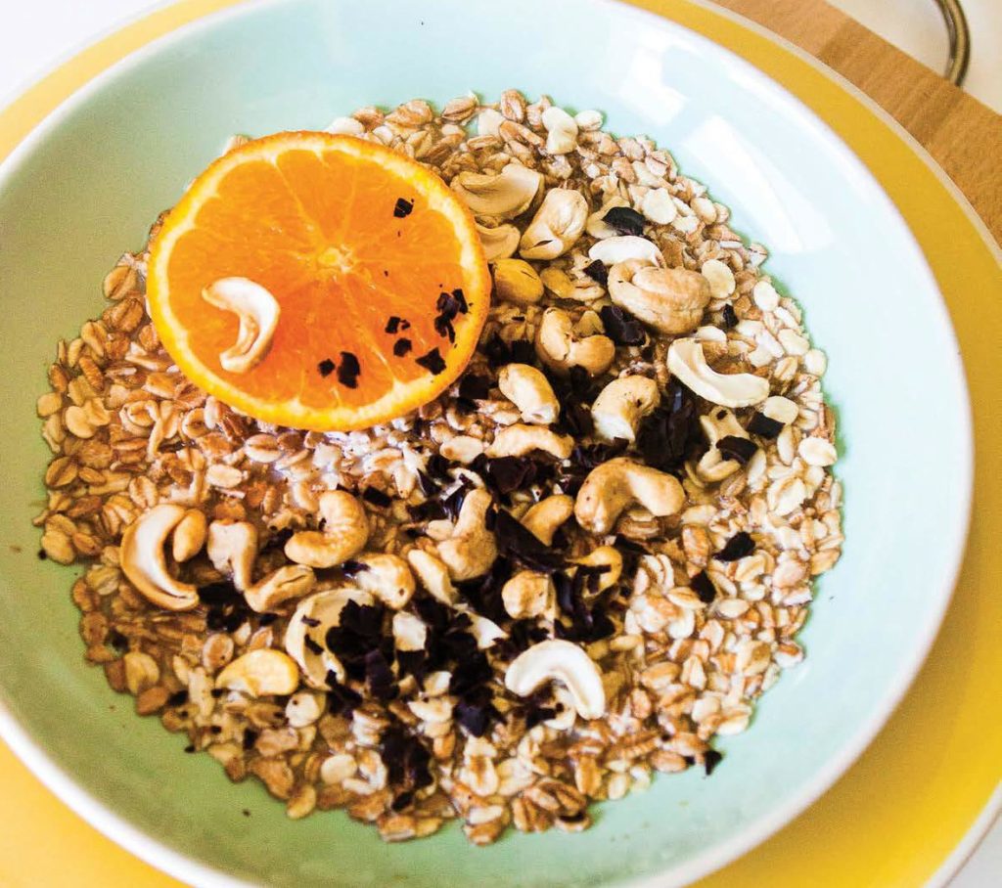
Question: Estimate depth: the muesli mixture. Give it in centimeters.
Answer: 29

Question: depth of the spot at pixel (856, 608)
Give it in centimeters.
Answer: 28

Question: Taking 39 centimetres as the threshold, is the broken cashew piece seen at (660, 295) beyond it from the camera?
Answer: no

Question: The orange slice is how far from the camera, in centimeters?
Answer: 30

